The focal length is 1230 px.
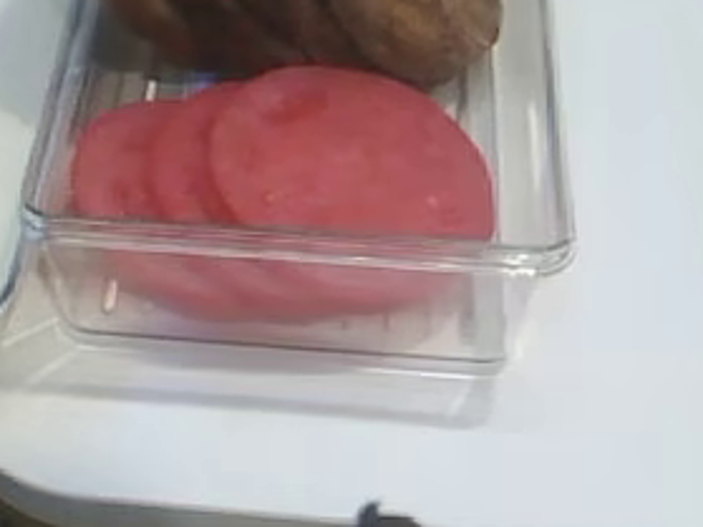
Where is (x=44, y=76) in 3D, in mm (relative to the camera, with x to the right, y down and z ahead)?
(-98, -60, 389)

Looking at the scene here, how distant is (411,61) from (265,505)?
14.2 centimetres

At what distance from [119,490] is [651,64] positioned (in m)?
0.226

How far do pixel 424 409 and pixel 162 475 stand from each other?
0.071m

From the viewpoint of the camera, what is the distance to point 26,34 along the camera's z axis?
402 millimetres

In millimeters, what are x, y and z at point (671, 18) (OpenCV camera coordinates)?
(104, -80, 433)

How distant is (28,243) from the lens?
30.9cm

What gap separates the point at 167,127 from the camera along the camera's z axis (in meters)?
0.346

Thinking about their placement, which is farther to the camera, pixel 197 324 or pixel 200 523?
pixel 197 324

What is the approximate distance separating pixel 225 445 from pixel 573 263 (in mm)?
115

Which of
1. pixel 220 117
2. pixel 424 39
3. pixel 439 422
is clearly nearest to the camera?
pixel 439 422

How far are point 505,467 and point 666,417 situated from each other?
0.149ft

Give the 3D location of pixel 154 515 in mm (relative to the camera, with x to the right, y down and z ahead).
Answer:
(-48, 63, 299)

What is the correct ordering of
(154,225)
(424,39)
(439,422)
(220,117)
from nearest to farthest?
(154,225), (439,422), (220,117), (424,39)

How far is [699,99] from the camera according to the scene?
0.408 meters

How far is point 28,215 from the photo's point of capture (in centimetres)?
28.8

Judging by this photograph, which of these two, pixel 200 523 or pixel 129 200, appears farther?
pixel 129 200

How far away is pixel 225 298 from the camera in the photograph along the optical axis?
31.5 cm

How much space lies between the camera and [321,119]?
34.9 centimetres

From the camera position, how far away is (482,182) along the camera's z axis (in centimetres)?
35.2

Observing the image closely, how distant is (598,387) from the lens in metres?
0.332

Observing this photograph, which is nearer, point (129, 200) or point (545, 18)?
point (129, 200)

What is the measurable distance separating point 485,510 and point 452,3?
160mm
